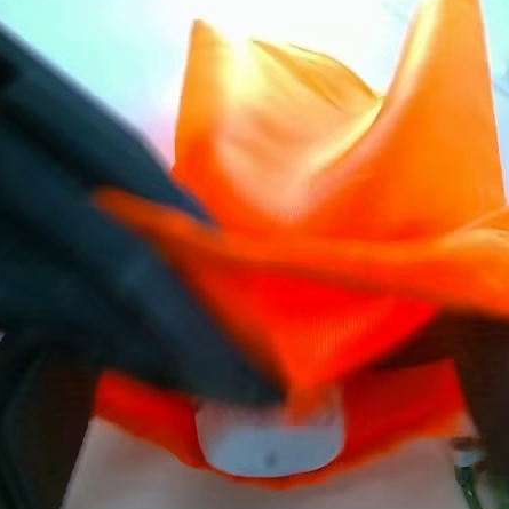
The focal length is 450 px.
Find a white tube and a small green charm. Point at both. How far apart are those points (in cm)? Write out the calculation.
White tube: pixel (268, 439), depth ~ 9.0 cm
Small green charm: pixel (467, 482), depth ~ 11.0 cm
Gap in the image plane ~ 5.4 cm
Depth gap = 11.0 - 9.0 = 2.0 cm
Straight-line distance = sqrt(gap in the image plane**2 + depth gap**2) = sqrt(5.4**2 + 2.0**2) = 5.8 cm
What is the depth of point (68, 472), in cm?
7.2
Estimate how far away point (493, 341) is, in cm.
7.0
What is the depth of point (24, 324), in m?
0.062
